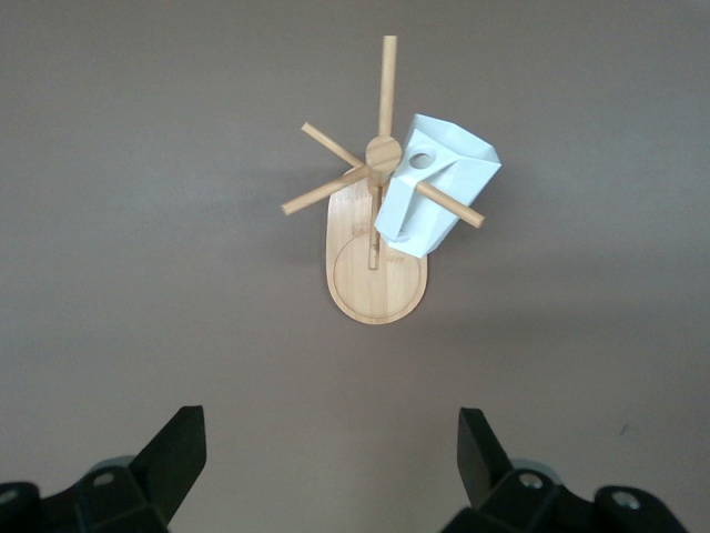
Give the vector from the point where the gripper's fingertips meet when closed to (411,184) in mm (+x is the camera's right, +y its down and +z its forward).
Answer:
(49, -126, 152)

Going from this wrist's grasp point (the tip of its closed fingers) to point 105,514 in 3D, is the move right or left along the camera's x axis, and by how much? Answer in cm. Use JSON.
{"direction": "left", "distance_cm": 4.3}

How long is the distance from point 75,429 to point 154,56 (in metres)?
0.549

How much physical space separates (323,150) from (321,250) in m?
0.135

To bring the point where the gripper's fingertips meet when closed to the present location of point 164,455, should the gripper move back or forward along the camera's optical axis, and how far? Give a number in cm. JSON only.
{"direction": "back", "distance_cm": 4.5}

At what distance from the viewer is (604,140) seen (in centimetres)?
57.2

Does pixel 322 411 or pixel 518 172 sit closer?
pixel 518 172

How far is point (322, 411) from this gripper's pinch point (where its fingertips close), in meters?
0.484

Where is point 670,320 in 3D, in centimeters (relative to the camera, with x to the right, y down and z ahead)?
(43.8, 6.9, 59.7)

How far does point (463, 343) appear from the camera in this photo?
608mm

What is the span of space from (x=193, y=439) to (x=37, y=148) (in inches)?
24.99

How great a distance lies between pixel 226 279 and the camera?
605 mm

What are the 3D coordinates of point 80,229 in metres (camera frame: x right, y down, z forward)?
(-0.392, -0.059, 0.601)

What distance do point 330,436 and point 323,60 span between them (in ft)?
1.726

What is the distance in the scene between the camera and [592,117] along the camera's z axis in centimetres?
56.9

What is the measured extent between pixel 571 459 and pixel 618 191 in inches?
15.27

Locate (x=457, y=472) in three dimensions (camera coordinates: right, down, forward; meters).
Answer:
(0.146, 0.297, 0.631)

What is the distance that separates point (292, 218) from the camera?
593mm

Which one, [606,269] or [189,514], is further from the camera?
[189,514]

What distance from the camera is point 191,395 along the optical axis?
0.627m

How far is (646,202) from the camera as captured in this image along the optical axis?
0.580 metres

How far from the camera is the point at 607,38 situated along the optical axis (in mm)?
557

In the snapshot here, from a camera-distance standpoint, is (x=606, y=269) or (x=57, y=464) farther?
(x=57, y=464)

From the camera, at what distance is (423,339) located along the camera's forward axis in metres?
0.609

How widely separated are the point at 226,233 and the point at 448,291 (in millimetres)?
319
